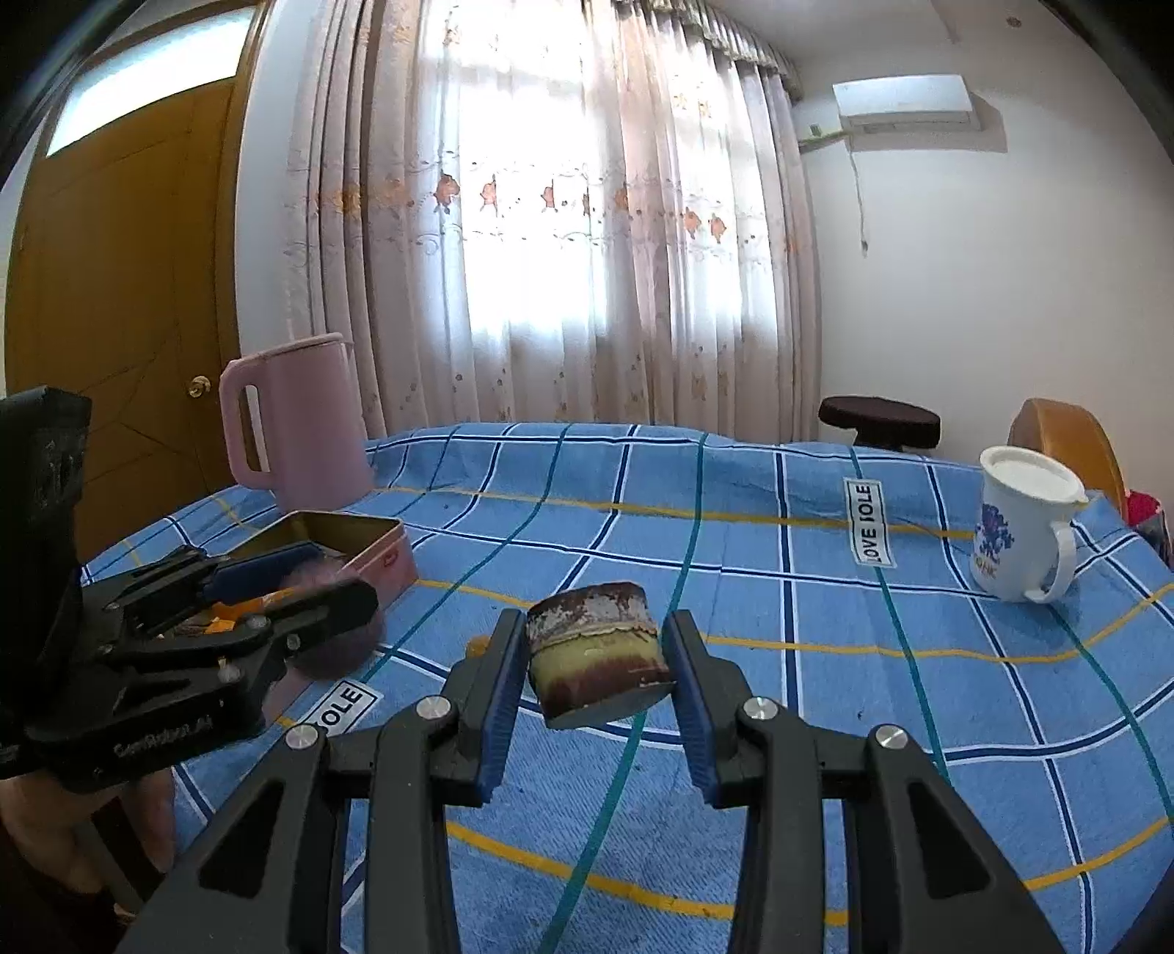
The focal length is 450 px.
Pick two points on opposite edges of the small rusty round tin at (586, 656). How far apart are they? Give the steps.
True size ≈ 3.2 cm
Opposite edges: (528, 673), (658, 637)
Apparent size = √((658 − 528)² + (673 − 637)²) = 135 px
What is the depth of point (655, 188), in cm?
130.9
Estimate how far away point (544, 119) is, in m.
1.038
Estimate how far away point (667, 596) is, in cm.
29.5
